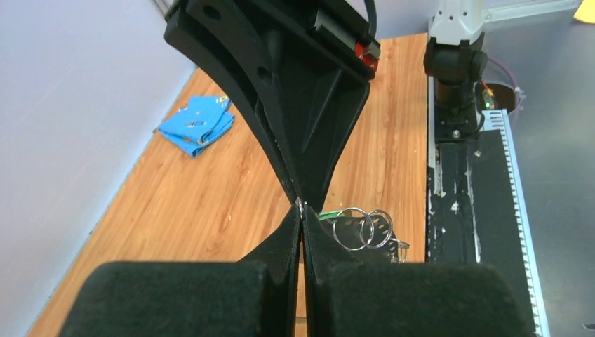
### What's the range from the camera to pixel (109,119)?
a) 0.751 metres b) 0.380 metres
a

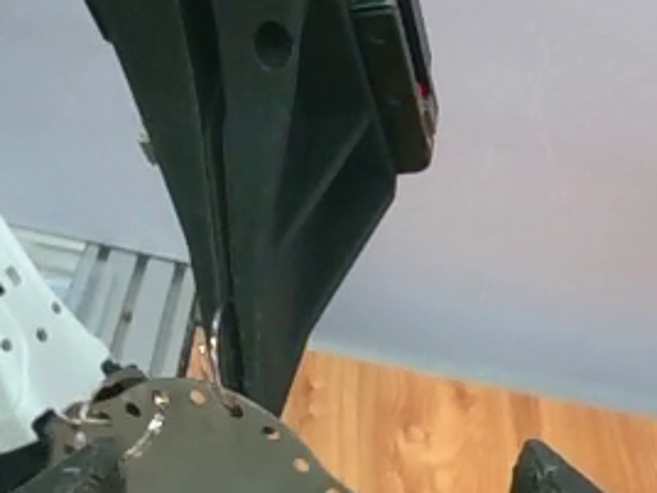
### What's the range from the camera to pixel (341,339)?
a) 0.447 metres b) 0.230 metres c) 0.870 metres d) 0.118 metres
c

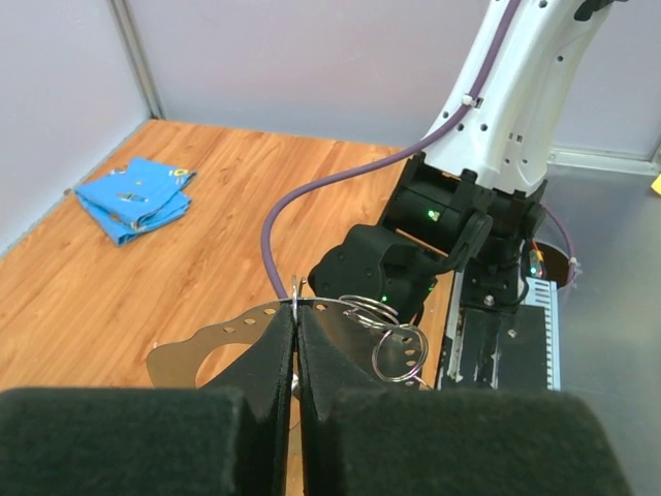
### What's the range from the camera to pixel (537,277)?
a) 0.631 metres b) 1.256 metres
a

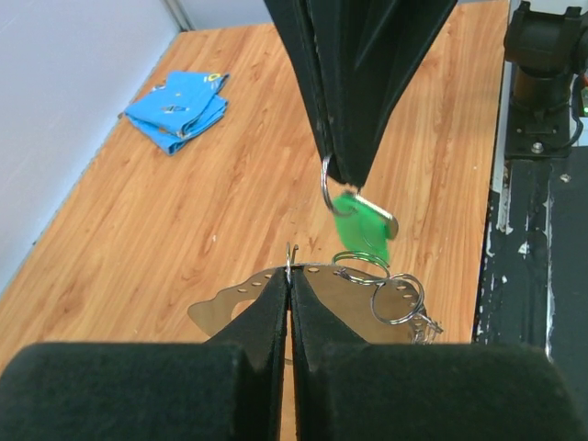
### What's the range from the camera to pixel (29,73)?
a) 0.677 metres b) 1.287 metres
a

